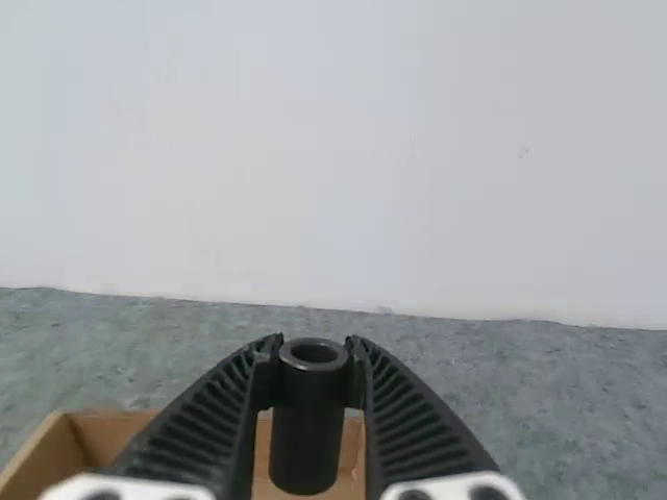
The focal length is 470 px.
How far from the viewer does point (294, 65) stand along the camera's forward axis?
1.021 feet

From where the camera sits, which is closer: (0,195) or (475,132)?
(475,132)

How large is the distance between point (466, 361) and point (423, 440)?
0.795 feet

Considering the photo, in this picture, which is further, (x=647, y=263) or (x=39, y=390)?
(x=647, y=263)

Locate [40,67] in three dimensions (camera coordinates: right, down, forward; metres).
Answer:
(-0.214, -0.129, 0.330)

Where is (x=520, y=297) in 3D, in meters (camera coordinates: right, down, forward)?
(0.132, 0.035, 0.351)

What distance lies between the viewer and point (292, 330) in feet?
1.135

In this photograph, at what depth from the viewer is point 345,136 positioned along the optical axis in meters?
0.325

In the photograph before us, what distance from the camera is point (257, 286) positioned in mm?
379

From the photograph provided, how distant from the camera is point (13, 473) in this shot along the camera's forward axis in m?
0.186

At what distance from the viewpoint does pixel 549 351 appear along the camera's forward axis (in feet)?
1.062

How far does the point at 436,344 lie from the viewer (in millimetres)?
331

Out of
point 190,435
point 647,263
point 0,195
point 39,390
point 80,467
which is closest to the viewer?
point 190,435

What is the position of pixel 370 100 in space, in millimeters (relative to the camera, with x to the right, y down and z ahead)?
(18, -100, 314)

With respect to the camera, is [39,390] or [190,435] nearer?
[190,435]

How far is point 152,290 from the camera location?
0.392 metres

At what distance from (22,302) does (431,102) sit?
1.178 ft

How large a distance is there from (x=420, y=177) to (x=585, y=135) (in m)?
0.107

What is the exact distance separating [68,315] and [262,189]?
0.603 ft

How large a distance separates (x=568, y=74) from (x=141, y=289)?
35.5 centimetres

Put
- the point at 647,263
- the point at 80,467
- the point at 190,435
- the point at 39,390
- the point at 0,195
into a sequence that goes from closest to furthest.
the point at 190,435 < the point at 80,467 < the point at 39,390 < the point at 647,263 < the point at 0,195

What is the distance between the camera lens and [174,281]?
0.387 m

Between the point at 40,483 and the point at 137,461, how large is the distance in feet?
0.551
